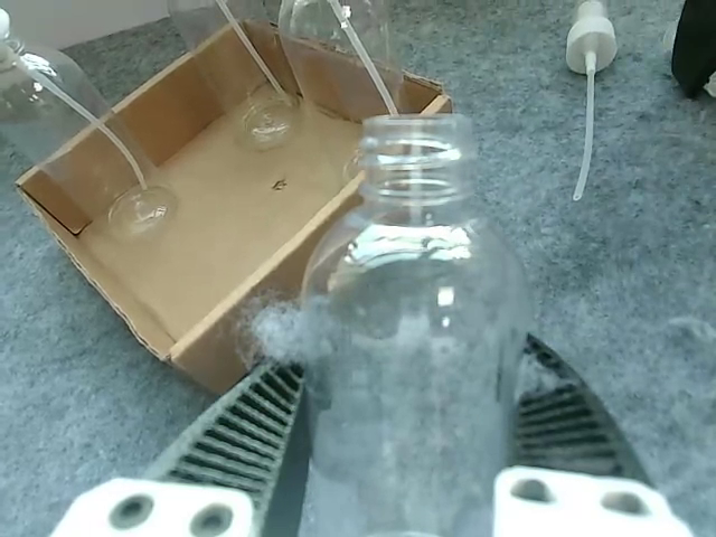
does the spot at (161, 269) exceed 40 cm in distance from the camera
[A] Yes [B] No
[B] No
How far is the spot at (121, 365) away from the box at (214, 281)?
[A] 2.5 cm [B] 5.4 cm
[B] 5.4 cm
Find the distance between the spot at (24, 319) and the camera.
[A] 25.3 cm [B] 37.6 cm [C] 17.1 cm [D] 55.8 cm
[A] 25.3 cm
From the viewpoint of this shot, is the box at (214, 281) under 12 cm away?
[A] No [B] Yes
[A] No
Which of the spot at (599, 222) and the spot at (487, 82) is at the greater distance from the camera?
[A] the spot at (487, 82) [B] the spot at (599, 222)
[A] the spot at (487, 82)
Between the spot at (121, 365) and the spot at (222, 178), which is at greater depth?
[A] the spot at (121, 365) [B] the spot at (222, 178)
[B] the spot at (222, 178)
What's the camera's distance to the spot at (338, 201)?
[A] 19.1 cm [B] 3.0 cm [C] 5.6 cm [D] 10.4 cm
[A] 19.1 cm
